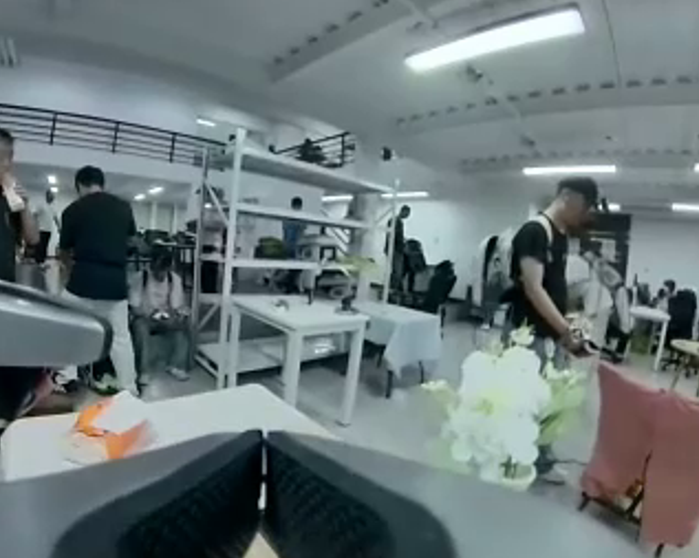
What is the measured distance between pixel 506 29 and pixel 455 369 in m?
3.248

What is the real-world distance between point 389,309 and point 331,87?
2452 mm

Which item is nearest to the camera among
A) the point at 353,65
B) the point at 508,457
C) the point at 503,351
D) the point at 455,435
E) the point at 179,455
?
the point at 179,455

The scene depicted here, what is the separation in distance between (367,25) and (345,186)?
1643 millimetres

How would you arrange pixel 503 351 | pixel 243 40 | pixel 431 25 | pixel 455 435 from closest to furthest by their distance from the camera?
pixel 455 435
pixel 503 351
pixel 431 25
pixel 243 40

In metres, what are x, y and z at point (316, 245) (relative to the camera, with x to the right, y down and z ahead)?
(-0.308, -0.314, 3.133)

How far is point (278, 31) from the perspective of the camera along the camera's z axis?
90.20 inches

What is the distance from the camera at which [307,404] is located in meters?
2.494

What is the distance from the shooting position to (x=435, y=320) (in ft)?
9.923

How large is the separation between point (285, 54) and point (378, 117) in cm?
172.3

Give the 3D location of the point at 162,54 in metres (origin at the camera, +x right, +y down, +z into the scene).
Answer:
(-1.437, -1.859, 2.062)

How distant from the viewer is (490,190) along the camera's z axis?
5747mm

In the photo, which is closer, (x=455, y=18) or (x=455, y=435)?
(x=455, y=435)

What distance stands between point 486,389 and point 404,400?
8.935 ft

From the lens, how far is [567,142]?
164.07 inches

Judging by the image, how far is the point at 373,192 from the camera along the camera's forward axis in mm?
3819

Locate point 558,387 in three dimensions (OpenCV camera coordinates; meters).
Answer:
(0.219, 0.110, 0.323)

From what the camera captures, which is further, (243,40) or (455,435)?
(243,40)

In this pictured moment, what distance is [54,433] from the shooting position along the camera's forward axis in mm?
446

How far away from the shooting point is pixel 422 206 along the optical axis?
21.852ft

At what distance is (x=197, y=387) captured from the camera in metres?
2.440

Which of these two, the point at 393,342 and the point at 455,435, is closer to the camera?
the point at 455,435

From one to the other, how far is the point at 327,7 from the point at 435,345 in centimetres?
289.1
